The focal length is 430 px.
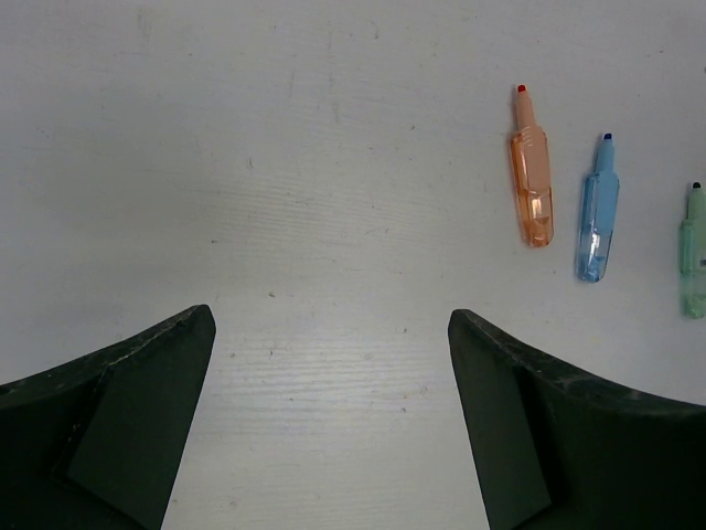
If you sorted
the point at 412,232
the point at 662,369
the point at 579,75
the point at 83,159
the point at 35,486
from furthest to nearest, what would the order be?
the point at 662,369 → the point at 579,75 → the point at 412,232 → the point at 83,159 → the point at 35,486

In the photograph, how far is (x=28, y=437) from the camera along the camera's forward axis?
6.5cm

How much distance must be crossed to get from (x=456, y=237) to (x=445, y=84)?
107 mm

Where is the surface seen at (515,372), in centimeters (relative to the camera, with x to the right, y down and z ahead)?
(3.6, 2.2, 9.1)

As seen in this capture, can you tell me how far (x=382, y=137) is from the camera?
287 millimetres

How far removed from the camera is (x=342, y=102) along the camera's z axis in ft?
0.91

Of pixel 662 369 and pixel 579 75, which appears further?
pixel 662 369

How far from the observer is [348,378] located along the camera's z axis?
285 millimetres

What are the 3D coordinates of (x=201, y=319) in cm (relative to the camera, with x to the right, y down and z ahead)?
(-4.6, 1.6, 14.0)

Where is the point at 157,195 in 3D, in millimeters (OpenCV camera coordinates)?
(-107, -42, 247)

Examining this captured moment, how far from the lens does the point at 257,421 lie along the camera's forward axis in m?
0.27

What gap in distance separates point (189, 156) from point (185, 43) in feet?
0.21

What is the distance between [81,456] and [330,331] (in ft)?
0.68

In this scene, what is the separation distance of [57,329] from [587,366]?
0.37 m

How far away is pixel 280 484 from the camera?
274 mm

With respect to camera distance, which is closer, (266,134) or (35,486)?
(35,486)

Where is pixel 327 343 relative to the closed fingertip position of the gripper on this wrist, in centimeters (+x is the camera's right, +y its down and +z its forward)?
(-0.6, 3.2, 13.1)

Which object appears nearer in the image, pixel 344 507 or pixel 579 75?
pixel 344 507

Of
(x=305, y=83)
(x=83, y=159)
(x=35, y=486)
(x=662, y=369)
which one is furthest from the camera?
(x=662, y=369)

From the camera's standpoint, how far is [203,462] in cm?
26.0

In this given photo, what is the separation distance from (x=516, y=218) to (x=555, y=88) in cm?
10.5

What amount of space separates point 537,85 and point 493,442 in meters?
0.30

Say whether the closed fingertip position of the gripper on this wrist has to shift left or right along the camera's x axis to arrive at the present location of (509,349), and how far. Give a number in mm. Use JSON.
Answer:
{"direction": "right", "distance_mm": 44}

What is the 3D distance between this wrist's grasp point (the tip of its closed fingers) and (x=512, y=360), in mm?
69

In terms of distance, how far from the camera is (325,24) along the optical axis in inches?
10.73

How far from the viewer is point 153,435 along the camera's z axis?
107 millimetres

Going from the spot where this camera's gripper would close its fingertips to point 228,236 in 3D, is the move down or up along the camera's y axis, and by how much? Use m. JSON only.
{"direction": "up", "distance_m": 0.036}
